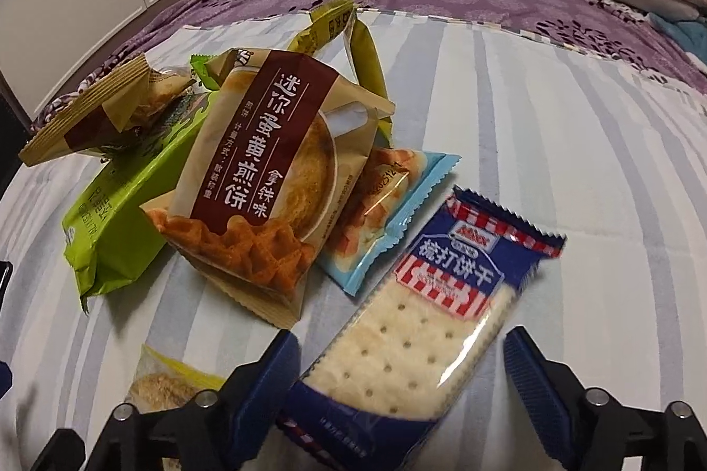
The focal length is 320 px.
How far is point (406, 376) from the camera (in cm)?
9.8
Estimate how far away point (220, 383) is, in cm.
10.6
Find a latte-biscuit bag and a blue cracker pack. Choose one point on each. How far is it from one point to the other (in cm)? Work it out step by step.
Latte-biscuit bag: at (279, 155), depth ≈ 10.3 cm
Blue cracker pack: at (392, 372), depth ≈ 9.9 cm
Offset in the image plane ≈ 8.2 cm
Depth offset = 10.3 − 9.9 = 0.4 cm
Distance = √(offset in the image plane² + depth offset²) = √(8.2² + 0.4²) = 8.2 cm
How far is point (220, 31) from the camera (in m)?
0.461
